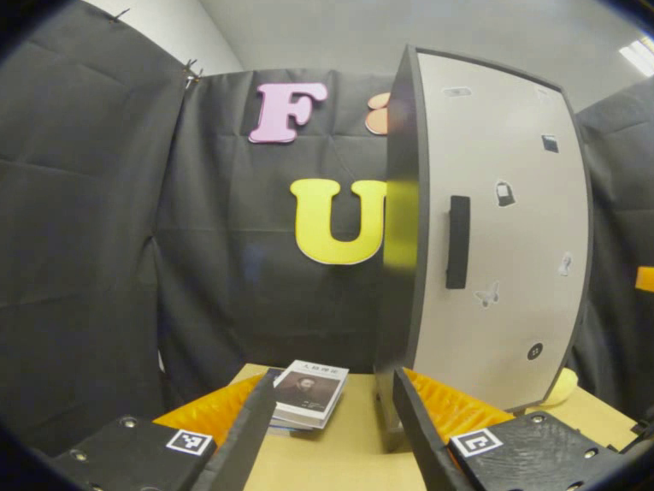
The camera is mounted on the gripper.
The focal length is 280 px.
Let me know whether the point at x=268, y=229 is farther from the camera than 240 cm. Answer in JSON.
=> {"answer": false}
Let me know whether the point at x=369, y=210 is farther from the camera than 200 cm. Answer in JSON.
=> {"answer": false}
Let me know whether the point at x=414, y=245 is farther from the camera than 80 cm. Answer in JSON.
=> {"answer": false}
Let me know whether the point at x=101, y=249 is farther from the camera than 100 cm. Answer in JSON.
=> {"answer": false}
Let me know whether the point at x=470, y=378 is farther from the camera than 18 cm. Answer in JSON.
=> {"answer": true}
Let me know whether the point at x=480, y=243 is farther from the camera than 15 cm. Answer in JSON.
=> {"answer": true}
